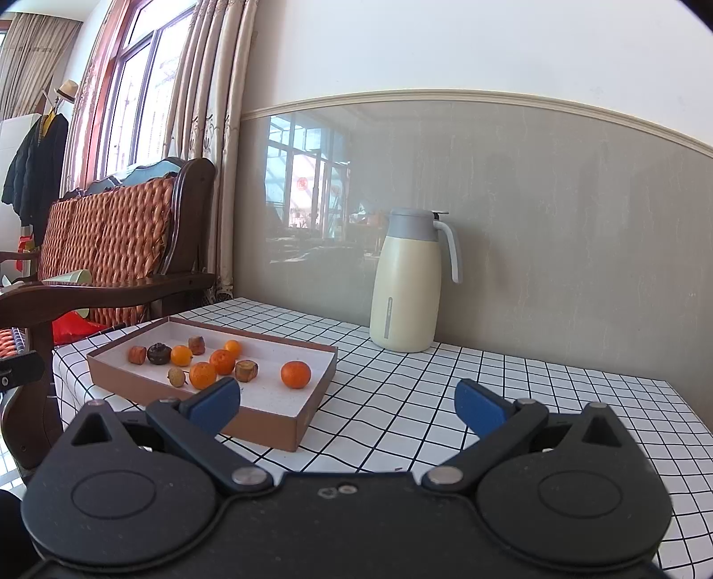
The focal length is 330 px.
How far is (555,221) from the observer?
0.58m

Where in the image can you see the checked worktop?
(490, 379)

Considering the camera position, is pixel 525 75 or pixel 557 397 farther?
pixel 525 75

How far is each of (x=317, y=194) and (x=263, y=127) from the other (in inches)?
11.43

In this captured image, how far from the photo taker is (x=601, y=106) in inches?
18.72

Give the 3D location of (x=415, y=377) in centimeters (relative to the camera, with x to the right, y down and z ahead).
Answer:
(10.9, 12.1, 53.1)

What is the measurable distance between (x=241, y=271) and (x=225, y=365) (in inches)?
21.55

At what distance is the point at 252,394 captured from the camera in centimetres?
43.0

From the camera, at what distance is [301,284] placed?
0.87 meters

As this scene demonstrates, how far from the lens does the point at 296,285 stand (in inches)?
34.50

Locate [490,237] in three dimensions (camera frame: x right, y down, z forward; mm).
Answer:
(298, -140, 645)

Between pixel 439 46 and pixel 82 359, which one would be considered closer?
pixel 82 359

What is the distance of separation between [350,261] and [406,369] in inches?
13.16

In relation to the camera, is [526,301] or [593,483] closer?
[593,483]

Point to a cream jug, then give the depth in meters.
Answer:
(403,289), 0.605 meters

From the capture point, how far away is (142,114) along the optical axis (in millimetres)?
1292

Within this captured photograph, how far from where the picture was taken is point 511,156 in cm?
59.3

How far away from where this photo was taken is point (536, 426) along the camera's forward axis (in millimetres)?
72

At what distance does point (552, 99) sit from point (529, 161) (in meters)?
0.17
